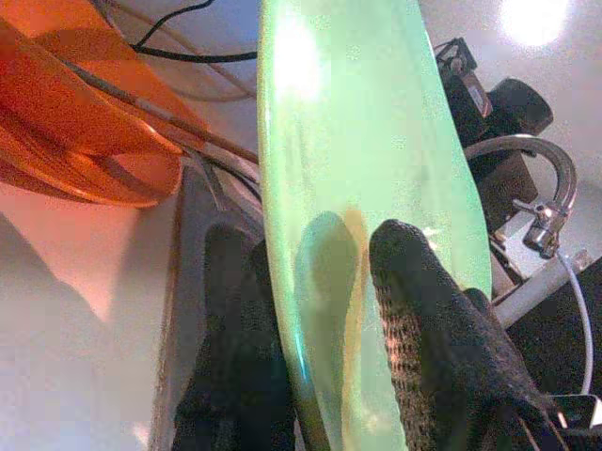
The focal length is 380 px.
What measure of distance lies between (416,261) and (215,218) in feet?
1.09

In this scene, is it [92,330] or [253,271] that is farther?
[92,330]

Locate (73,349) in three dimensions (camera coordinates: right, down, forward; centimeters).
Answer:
(-9.1, 4.7, 15.1)

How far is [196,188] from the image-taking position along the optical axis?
0.40 m

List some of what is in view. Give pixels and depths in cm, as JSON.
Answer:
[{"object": "orange dish", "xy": [75, 131], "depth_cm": 21.8}]

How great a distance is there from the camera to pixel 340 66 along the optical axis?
0.422ft

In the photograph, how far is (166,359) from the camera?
0.631ft

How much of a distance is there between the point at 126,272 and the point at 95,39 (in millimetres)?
211

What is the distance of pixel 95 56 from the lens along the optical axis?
30.4 centimetres

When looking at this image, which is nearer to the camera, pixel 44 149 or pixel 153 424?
pixel 153 424

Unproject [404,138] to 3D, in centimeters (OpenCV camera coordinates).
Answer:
(4.8, -4.4, 17.8)

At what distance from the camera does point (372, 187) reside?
0.450ft

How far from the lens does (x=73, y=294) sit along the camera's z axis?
17.3 cm

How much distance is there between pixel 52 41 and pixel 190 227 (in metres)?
0.17

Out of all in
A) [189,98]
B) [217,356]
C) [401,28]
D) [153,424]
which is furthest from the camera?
[189,98]

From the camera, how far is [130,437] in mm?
143

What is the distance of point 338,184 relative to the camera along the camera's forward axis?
11.5cm

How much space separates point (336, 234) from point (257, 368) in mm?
56
